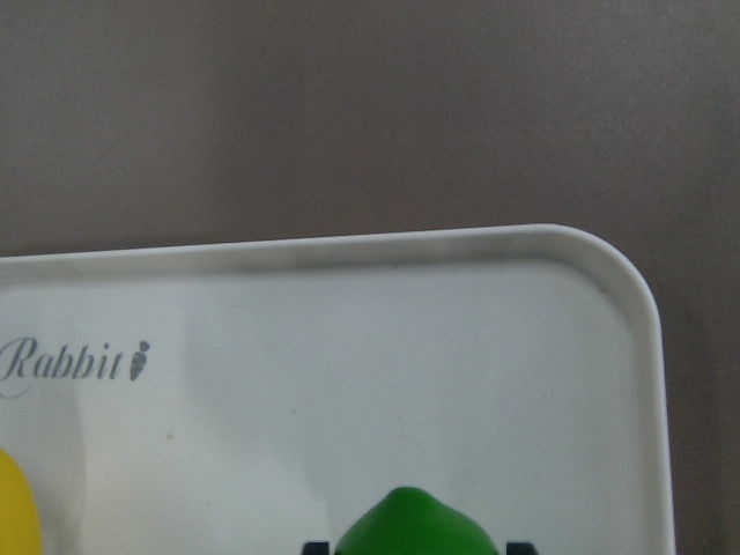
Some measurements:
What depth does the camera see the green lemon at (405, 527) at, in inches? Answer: About 6.0 in.
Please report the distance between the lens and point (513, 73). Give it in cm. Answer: About 19.5 cm.
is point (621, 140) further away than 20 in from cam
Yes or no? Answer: No.
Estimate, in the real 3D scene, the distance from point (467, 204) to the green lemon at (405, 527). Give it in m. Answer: About 0.109 m.
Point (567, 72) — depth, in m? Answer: About 0.189 m.
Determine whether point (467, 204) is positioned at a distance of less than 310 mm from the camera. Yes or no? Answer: Yes.
